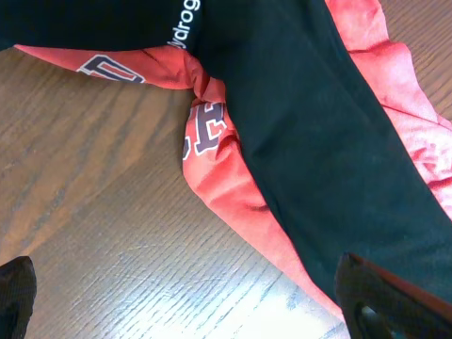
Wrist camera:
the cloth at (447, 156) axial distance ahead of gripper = 16.1 cm
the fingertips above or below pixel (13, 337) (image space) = above
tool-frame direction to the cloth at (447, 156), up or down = down
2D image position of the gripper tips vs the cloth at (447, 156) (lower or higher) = lower
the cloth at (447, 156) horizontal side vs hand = right
